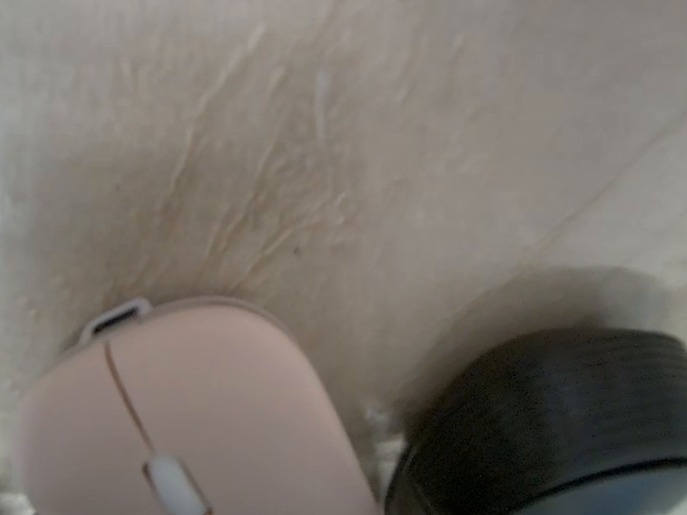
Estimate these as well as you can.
Input: Give the depth of pixel (2, 367) relative to the camera. Answer in m. Leave out the unit.
Output: 0.063
Input: Find the depth of pixel (310, 333). Answer in m. Leave out the unit.
Output: 0.086
Input: Camera distance of pixel (127, 258) in m? Leave out the unit.
Output: 0.063
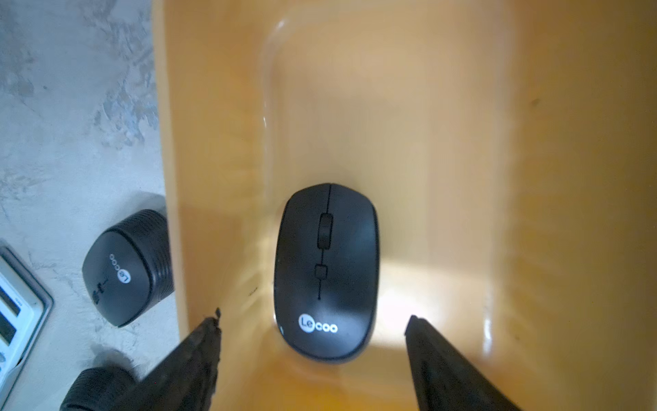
Input: Give the depth of the matte black oval mouse @ (325, 271) relative to the camera. Answer in m. Leave out the unit.
Output: 0.118
Input: Find the depth of pixel (214, 236). Answer in m. Leave out the unit.
Output: 0.112
Input: Camera distance of the sandy-beige desk @ (71, 106) in m? Leave out the unit.
Output: 0.173
